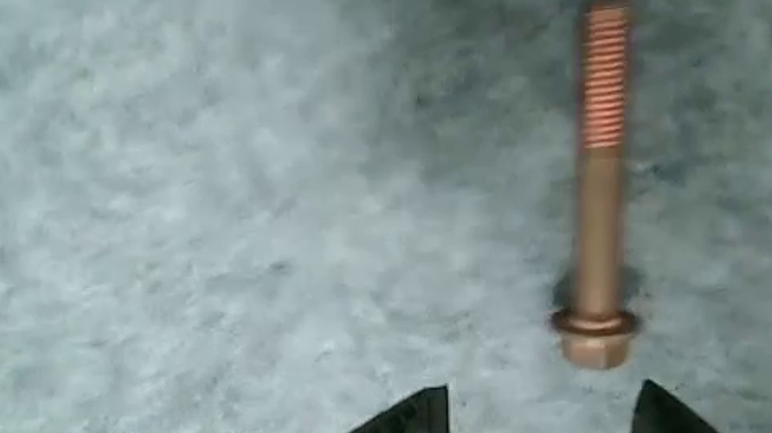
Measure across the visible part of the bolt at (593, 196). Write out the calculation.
Actual size ≈ 7.5 cm
Edges: (593, 2), (593, 367)
Size in the image = 367 - 2 = 365 px
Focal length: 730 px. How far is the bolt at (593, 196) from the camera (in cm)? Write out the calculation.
Distance = focal length × actual size / size in the image = 730 × 7.5 / 365 = 15.0 cm
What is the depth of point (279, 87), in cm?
15.1
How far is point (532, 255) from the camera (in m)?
0.17
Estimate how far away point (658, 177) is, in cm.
15.9
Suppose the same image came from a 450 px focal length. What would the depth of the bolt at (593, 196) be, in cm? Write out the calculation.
Distance = focal length × actual size / size in the image = 450 × 7.5 / 365 = 9.2 cm
